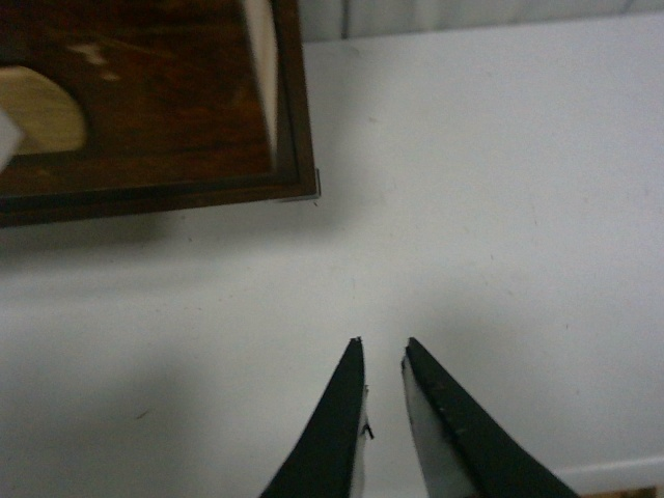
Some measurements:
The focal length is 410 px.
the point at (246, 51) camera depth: 12 centimeters
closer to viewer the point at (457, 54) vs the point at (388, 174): the point at (388, 174)
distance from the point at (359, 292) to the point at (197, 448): 12 centimeters
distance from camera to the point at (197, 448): 20 centimeters
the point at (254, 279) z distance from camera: 26 centimeters
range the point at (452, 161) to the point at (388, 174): 5 centimeters
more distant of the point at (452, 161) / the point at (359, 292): the point at (452, 161)
